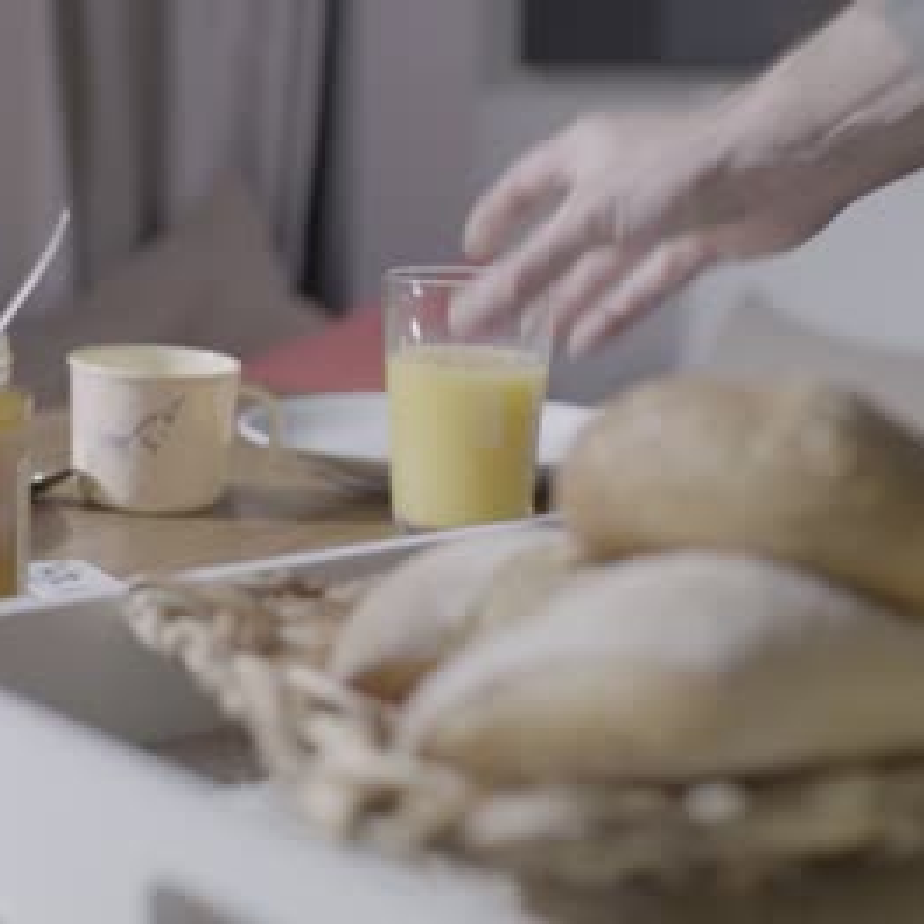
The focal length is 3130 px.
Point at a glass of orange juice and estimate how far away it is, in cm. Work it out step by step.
Position in the image: (460, 404)
Edges: (442, 267), (474, 523)
Size in the image = sqrt((474 - 442)**2 + (523 - 267)**2) = 258 px
Actual size ~ 12.0 cm
Depth = focal length * actual size / size in the image = 3130 * 12.0 / 258 = 145.6 cm
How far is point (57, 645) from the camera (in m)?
1.081
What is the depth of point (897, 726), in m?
0.855
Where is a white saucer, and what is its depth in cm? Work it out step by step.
Position in the image: (365, 432)
Edges: (239, 432), (575, 435)
Size in the image = sqrt((575 - 239)**2 + (435 - 432)**2) = 336 px
Actual size ~ 17.7 cm
Depth = focal length * actual size / size in the image = 3130 * 17.7 / 336 = 164.9 cm
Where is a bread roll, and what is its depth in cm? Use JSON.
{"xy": [778, 488], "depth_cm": 88.2}
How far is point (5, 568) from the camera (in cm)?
124.8
